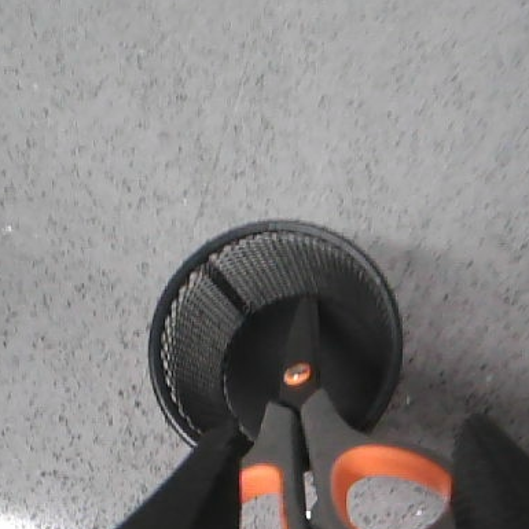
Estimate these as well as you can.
Which way must you shift to be aligned with the scissors: left or right? Tell me briefly.

Confirmed: left.

Please tell me the depth of the scissors as seen from the camera. Report lengths in centimeters. Answer in a sentence.

It's about 18.9 centimeters away.

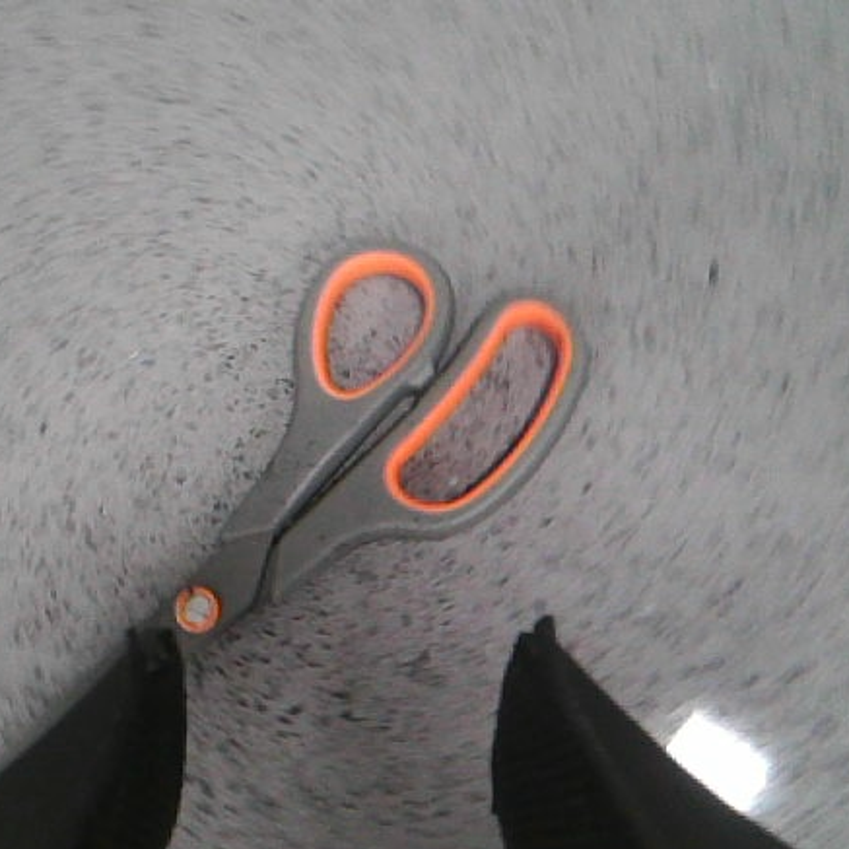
Please tell me the depth of the scissors at column 331, row 494 as seen from the camera. Report lengths in centimeters. Answer in a sentence.

It's about 23.9 centimeters away.

